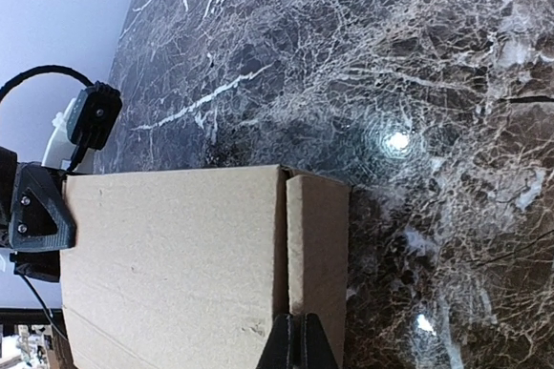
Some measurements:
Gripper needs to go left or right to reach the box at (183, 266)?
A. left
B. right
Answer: A
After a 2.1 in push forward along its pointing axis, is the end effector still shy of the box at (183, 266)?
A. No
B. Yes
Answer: A
